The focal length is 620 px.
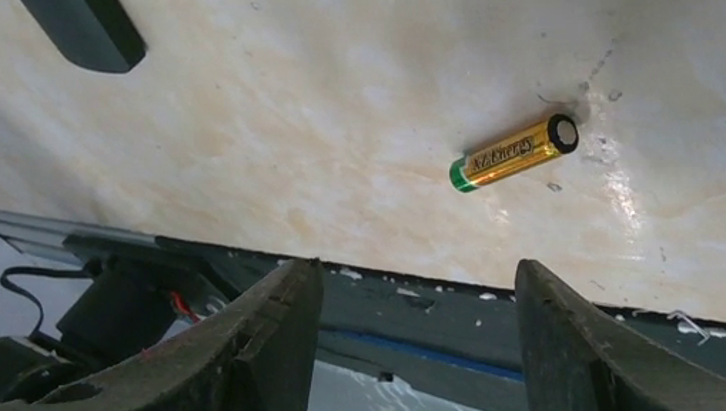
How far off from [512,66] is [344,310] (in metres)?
0.217

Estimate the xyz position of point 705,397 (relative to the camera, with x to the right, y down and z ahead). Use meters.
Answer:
(0.038, 0.021, 0.065)

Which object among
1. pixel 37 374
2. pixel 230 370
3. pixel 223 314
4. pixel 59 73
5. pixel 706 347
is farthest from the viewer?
pixel 37 374

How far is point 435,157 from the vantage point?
7.55 inches

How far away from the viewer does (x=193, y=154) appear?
0.282 m

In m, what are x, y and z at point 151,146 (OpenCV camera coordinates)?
(-0.098, -0.028, 0.299)

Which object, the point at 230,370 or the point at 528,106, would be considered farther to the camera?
the point at 528,106

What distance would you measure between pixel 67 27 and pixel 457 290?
0.173m

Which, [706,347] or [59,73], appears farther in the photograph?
[59,73]

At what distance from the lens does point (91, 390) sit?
75 millimetres

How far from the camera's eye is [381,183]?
22.0 centimetres

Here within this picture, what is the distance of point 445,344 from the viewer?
303 mm

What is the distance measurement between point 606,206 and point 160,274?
33.3 centimetres

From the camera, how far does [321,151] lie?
0.224m

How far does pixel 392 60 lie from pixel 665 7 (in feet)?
0.242

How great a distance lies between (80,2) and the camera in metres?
0.204

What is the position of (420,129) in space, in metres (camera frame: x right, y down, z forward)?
(0.017, -0.023, 0.184)

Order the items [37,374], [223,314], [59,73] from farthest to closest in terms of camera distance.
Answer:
[37,374] → [59,73] → [223,314]

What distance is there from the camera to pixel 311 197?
25.7cm

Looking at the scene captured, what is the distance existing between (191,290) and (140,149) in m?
0.144

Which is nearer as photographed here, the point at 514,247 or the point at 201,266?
the point at 514,247

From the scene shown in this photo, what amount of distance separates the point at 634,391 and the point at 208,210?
11.18 inches

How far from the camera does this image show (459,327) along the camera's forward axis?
280mm
